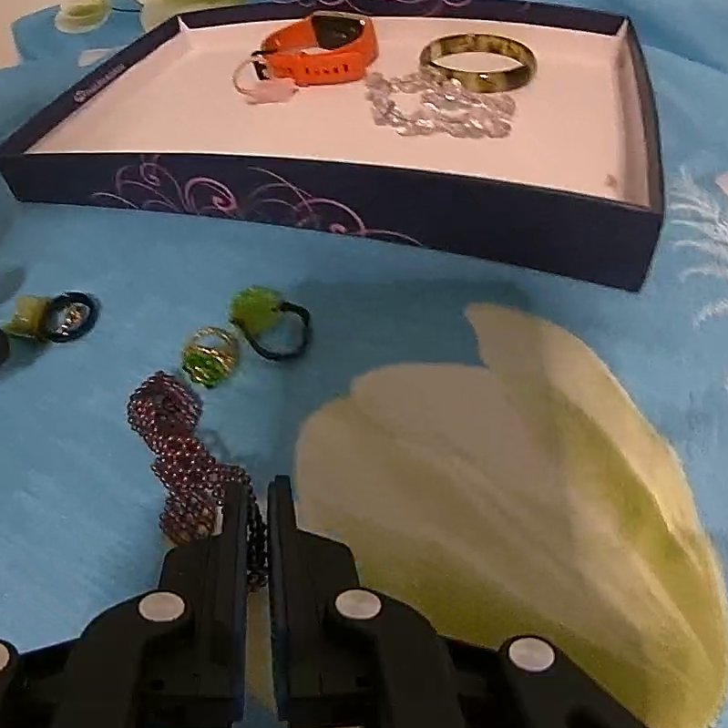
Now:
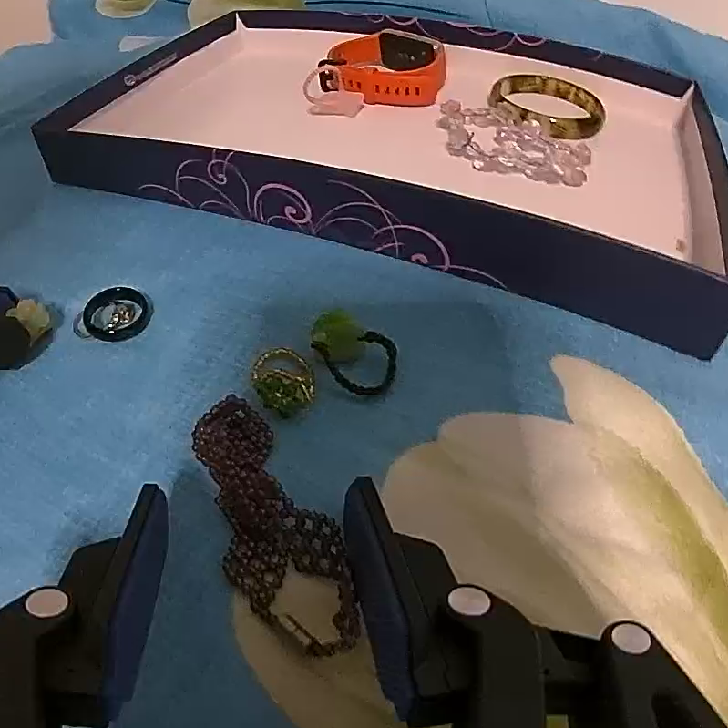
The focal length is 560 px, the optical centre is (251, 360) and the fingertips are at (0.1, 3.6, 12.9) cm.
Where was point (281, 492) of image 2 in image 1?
[208, 453]
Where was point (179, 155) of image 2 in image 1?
[119, 163]
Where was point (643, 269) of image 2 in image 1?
[560, 210]
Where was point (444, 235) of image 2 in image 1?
[357, 204]
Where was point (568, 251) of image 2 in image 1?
[483, 204]
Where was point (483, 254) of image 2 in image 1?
[400, 216]
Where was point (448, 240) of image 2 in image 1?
[361, 208]
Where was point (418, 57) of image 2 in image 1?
[348, 34]
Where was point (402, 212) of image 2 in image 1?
[316, 188]
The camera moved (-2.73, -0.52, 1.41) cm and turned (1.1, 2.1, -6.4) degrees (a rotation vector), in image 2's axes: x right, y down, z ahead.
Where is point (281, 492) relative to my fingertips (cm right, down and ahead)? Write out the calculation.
Match in image 1: (208, 453)
Lens distortion: small
Without the rotation = (208, 453) rotated by (-1.1, -2.1, 6.4) degrees = (176, 458)
Parallax in x = 176 - 281 = -105 px
Pixels from centre = 176 - 251 = -75 px
Depth = (focal length × move right - pixels from centre × move ahead) / parallax = (560 × (-2.73) - (-75) × 1.41) / (-105) = (-1528.8 - (-105.75)) / (-105) = -1423.05 / (-105) = 13.6 cm
Right of the camera = (x - centre x) × depth / focal length = (281 - 251) × 13.6 / 560 = 0.7 cm
Down from the camera = (y - centre y) × depth / focal length = (492 - 360) × 13.6 / 560 = 3.2 cm
From the fingertips = (right, down, depth) - fingertips = (0.7, 3.2, 13.6) - (0.1, 3.6, 12.9) = (0.6, -0.4, 0.7) cm
Would the fingertips close on that exact spot? maybe
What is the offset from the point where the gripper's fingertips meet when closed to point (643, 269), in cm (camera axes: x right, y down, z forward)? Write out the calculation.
Match in image 1: (560, 210)
Lens distortion: too large to triangulate
Estimated depth ≈ 12.8 cm
Right of the camera ≈ 11.0 cm
Down from the camera ≈ -2.6 cm
From the fingertips = (right, down, depth) - fingertips = (11.0, -2.6, 12.8) - (0.1, 3.6, 12.9) = (10.9, -6.2, -0.1) cm
Would the fingertips close on that exact spot? no
